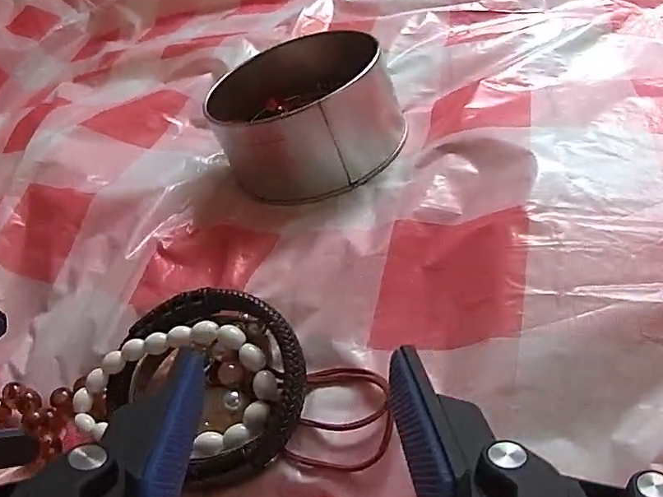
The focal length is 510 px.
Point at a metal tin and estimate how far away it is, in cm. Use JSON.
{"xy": [342, 132], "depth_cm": 22.8}
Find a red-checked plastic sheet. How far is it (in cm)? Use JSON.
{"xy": [657, 222], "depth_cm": 14.9}
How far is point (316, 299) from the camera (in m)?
0.192
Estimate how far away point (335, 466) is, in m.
0.144
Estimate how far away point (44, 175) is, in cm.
27.7
